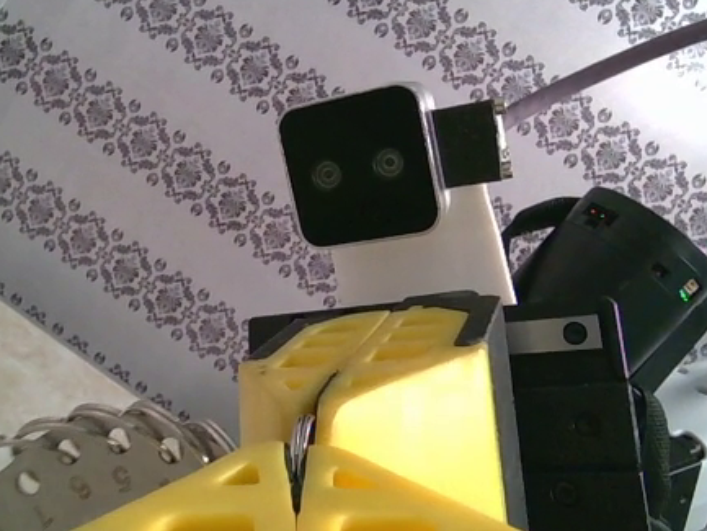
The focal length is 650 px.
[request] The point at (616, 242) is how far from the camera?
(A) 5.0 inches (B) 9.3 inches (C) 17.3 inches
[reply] (B) 9.3 inches
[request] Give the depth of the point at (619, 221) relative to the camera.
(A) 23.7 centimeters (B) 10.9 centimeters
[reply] (A) 23.7 centimeters
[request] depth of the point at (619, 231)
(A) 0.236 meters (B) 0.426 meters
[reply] (A) 0.236 meters
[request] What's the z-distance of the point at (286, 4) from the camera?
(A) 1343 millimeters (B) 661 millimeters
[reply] (B) 661 millimeters
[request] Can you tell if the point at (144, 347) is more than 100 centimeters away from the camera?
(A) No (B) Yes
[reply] (A) No
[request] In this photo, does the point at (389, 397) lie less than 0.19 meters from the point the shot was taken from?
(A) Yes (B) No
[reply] (A) Yes
